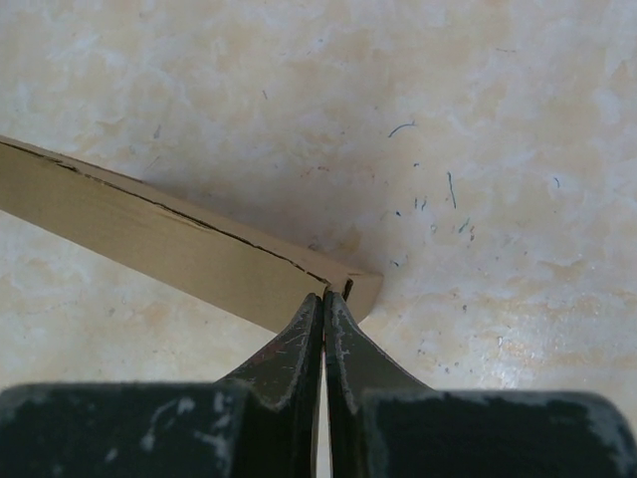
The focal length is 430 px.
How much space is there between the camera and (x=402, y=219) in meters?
0.292

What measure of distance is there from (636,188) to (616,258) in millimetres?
45

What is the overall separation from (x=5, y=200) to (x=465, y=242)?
0.839 ft

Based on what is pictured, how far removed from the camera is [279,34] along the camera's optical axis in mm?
321

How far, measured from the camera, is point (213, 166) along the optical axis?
32.7cm

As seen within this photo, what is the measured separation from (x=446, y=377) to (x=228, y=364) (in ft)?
0.506

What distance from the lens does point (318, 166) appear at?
0.308 metres

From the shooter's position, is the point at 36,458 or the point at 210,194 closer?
the point at 36,458

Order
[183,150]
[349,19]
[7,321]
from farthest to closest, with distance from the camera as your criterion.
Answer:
[7,321] > [183,150] > [349,19]

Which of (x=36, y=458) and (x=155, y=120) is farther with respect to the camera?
(x=155, y=120)

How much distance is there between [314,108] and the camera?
0.311 meters

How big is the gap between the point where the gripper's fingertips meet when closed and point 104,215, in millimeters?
107

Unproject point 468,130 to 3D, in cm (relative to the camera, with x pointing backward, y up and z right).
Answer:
(-28.5, 7.2, 10.1)

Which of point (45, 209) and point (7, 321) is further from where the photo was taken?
point (7, 321)

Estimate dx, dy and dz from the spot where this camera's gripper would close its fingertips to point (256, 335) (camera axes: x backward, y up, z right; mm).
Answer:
(-163, -48, -47)

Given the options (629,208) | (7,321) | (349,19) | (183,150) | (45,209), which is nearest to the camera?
(45,209)

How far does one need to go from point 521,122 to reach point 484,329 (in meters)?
0.137

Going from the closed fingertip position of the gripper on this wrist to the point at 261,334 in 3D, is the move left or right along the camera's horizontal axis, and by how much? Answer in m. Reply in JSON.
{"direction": "left", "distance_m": 0.043}

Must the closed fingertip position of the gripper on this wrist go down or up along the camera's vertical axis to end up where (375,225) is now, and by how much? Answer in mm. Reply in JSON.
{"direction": "up", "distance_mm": 31}

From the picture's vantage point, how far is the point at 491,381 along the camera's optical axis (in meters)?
0.273

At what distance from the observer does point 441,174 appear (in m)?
0.288

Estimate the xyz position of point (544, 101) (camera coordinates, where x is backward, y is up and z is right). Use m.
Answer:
(-0.275, 0.090, 0.148)

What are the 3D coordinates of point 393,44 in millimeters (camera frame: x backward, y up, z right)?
(-300, 137, 53)

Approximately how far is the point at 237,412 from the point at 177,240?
15.5 cm

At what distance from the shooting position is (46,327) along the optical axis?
1.161 ft

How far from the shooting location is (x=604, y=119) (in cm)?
26.6

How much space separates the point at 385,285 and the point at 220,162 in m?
0.152
